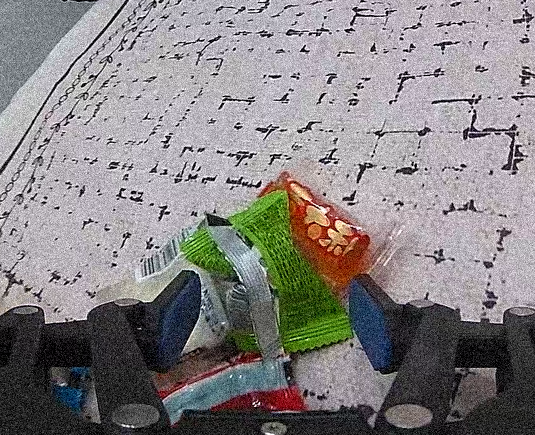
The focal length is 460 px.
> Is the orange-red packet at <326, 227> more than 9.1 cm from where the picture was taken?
yes
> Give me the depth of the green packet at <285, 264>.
approx. 15.1 cm
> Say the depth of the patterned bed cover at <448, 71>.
approx. 19.9 cm
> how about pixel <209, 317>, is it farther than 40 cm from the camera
no
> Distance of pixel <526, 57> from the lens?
approx. 17.8 cm
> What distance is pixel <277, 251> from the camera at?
approx. 15.2 cm
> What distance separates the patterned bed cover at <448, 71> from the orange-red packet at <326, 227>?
approx. 10.4 cm
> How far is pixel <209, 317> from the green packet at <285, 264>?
approx. 3.7 cm
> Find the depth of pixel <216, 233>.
approx. 15.9 cm
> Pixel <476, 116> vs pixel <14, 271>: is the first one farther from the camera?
no
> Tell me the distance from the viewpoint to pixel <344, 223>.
approx. 16.0 cm
